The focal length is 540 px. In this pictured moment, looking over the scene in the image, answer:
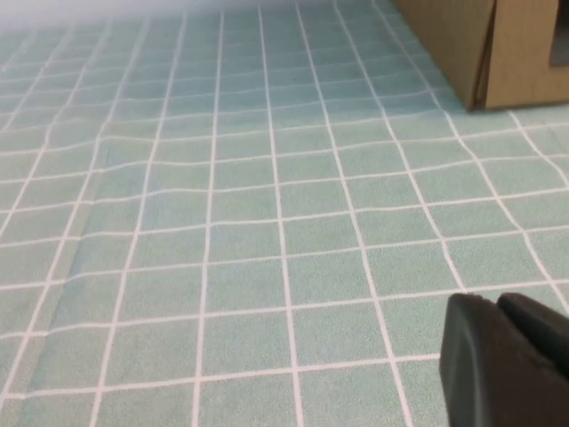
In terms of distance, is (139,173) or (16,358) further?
(139,173)

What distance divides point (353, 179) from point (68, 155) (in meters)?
0.239

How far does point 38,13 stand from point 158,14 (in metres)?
0.174

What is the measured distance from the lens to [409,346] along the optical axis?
0.278 metres

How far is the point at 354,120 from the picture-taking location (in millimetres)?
461

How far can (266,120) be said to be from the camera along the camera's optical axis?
1.554 feet

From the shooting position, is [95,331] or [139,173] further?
[139,173]

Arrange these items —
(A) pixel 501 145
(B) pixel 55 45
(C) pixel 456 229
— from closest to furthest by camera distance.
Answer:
(C) pixel 456 229 → (A) pixel 501 145 → (B) pixel 55 45

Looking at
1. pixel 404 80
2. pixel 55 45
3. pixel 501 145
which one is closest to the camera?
pixel 501 145

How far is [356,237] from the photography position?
345 mm

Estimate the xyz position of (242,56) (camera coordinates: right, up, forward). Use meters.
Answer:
(-0.041, 0.175, 0.586)

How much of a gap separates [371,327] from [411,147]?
0.182 metres

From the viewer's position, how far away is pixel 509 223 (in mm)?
344

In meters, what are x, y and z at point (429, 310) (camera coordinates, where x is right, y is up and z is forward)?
(0.081, -0.050, 0.295)

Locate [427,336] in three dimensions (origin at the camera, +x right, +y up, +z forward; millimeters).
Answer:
(76, -61, 282)

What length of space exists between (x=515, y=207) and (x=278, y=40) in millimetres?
359

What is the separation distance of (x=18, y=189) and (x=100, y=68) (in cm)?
22.3

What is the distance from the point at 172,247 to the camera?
1.159 ft

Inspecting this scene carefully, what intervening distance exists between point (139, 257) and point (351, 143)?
190 millimetres

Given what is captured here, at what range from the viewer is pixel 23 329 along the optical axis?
310 millimetres

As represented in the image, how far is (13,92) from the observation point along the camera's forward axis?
1.850 ft

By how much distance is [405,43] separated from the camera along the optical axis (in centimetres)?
57.6

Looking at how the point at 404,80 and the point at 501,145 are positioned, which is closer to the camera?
the point at 501,145
